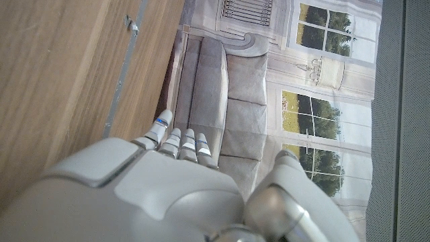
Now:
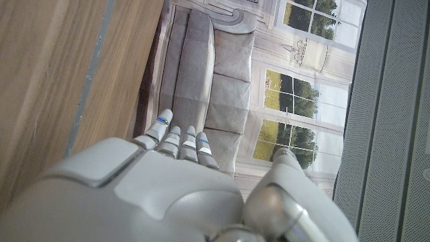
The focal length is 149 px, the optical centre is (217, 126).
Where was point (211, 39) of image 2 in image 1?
[224, 64]
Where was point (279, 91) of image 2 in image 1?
[297, 113]
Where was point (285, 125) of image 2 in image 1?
[307, 149]
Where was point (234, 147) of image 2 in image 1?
[252, 174]
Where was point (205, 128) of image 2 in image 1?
[221, 155]
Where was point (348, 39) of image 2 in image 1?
[366, 54]
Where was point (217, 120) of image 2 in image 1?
[233, 147]
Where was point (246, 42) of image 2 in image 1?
[260, 65]
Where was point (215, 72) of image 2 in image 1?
[229, 97]
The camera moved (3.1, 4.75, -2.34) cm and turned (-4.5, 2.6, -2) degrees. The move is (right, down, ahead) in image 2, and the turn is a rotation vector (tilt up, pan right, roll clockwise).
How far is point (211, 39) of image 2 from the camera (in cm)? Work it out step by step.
Match in image 1: (224, 64)
Lens distortion: small, but non-square pixels can throw off triangulation
Depth by eye: about 55.8 cm
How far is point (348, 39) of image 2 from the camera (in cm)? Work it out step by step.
Match in image 1: (366, 54)
Lens distortion: small, but non-square pixels can throw off triangulation
Depth by eye: about 66.9 cm
